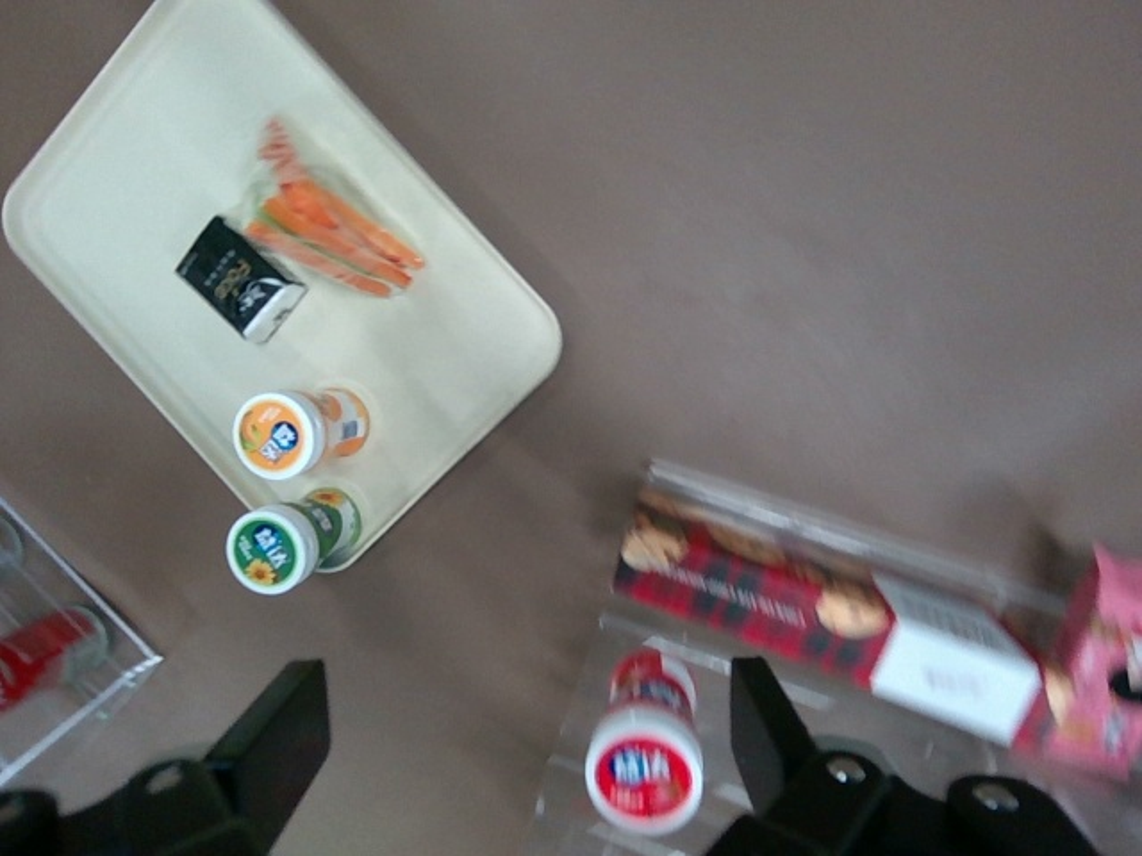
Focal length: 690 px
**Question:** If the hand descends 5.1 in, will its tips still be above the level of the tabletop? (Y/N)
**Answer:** Y

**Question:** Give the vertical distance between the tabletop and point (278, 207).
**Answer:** Roughly 0.6 in

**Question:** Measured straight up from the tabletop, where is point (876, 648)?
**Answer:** Roughly 4.4 in

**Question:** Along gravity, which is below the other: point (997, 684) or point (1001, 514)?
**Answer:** Point (1001, 514)

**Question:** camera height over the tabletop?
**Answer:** Roughly 18.5 in

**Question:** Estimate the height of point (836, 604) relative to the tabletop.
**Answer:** Roughly 4.4 in

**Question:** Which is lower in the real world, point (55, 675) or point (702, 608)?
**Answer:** Point (55, 675)

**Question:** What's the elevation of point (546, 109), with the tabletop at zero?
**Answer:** Roughly 0.0 in

